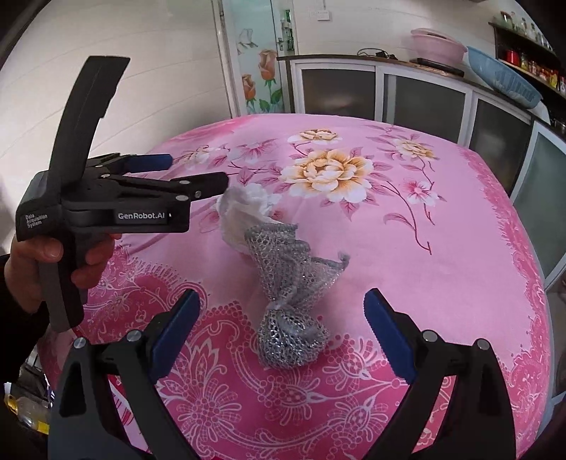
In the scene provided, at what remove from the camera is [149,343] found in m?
0.062

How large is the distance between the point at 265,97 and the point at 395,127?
183.9 cm

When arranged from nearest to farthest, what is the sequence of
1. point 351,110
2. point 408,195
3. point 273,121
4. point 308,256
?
point 308,256
point 408,195
point 273,121
point 351,110

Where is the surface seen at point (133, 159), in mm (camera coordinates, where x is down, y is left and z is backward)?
(-70, 149, -171)

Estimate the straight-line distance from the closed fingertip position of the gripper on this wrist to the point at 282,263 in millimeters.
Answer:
18

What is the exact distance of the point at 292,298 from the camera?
5.49 inches

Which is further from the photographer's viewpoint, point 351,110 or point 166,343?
point 351,110

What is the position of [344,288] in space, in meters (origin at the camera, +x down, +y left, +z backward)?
(0.049, -0.051, -0.171)

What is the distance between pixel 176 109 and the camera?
3.967 ft

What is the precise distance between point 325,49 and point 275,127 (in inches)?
49.67

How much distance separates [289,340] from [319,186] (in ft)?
0.685

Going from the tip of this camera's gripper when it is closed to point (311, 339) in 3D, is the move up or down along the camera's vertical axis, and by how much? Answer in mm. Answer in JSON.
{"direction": "down", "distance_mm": 29}

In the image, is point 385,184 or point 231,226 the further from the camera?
point 385,184

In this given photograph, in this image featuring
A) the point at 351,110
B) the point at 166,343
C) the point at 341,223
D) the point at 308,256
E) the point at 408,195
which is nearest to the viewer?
the point at 166,343

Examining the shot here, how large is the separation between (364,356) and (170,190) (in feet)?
0.561

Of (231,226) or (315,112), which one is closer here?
(231,226)

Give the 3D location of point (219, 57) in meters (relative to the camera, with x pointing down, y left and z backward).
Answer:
(-1.487, 0.545, -1.380)

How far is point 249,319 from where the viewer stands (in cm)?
15.5

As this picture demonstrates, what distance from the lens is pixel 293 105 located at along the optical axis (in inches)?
39.60

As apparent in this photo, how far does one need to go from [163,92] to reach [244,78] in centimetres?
86.4

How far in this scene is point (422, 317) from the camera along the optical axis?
0.140 m

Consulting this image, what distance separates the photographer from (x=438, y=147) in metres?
0.367

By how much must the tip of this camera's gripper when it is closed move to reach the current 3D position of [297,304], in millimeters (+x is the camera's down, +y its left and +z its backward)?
(14, -9, -13)

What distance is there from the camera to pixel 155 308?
16.5 cm

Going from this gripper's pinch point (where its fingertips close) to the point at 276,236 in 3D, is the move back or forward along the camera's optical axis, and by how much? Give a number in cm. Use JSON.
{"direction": "forward", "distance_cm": 2.2}

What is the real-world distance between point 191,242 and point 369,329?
0.636 feet

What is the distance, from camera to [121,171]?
0.508 ft
